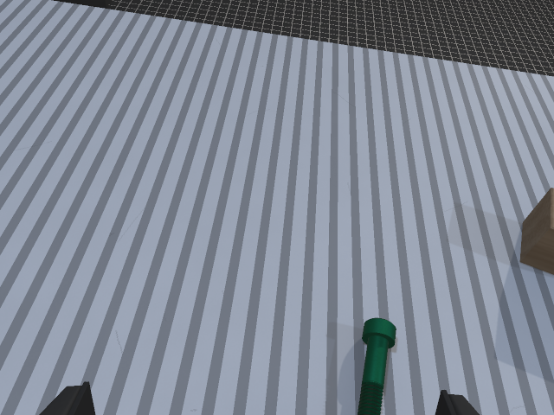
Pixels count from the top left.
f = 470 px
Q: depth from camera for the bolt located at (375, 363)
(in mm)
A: About 211 mm.
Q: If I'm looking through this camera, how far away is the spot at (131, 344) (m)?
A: About 0.216 m.
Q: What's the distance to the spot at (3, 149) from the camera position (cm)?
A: Its depth is about 28.7 cm.
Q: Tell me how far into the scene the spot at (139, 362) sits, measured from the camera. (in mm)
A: Estimated at 211 mm.
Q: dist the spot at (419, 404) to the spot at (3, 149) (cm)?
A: Around 27.4 cm, point to point.
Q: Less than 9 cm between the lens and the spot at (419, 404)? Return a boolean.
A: False
